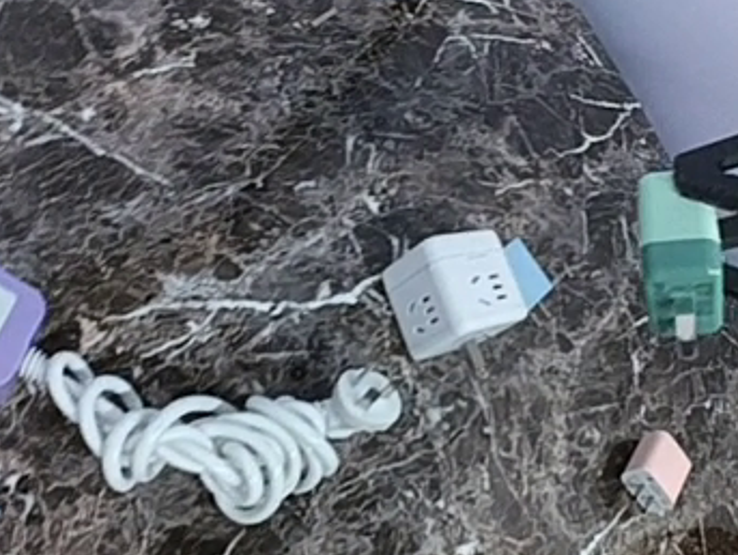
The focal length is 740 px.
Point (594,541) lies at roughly 45 cm from the camera.
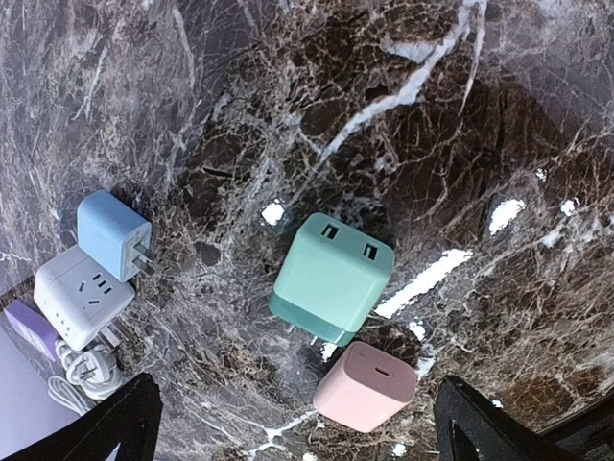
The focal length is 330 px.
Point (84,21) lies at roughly 14 cm from the camera.
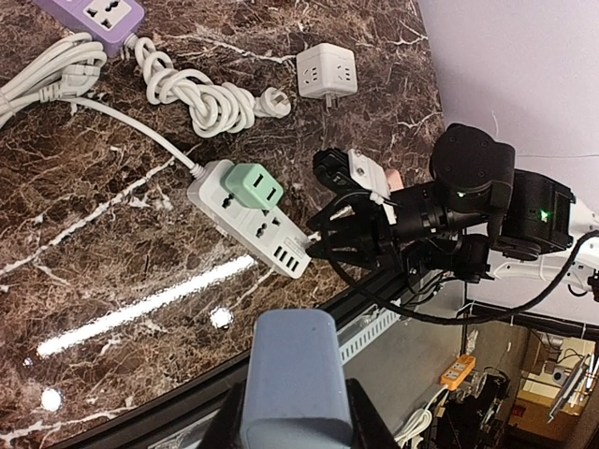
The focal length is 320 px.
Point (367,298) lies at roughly 50 cm from the camera.
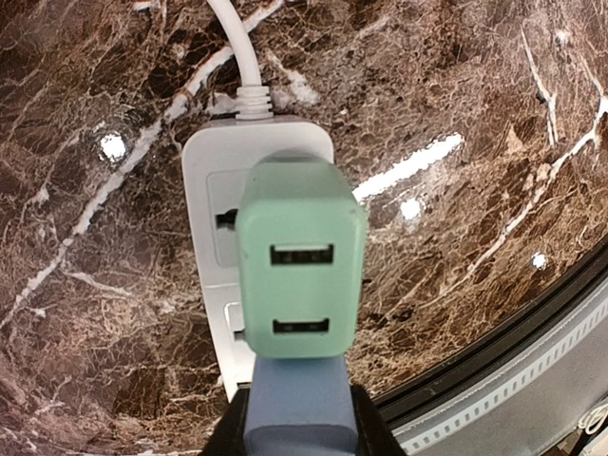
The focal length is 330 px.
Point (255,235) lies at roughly 6 cm from the camera.
